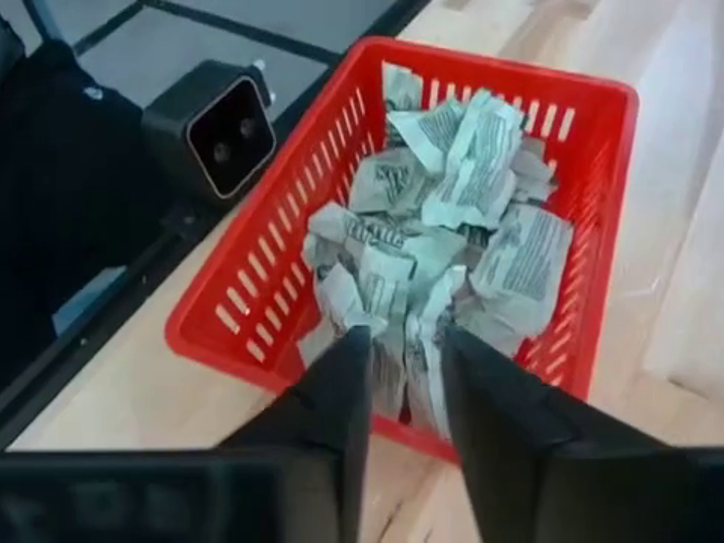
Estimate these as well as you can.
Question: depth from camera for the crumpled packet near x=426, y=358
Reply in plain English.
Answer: From the lens, the crumpled packet near x=426, y=358 is about 5.8 inches away.

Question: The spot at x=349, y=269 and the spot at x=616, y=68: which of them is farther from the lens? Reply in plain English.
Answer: Comparing the spot at x=616, y=68 and the spot at x=349, y=269, the more distant object is the spot at x=616, y=68.

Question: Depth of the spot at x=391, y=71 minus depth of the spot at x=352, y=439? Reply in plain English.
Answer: Along the depth axis, the spot at x=391, y=71 lies beyond the spot at x=352, y=439 by 5.3 inches.

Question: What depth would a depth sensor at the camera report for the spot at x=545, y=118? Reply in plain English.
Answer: The distance from the camera to the spot at x=545, y=118 is 7.7 inches.

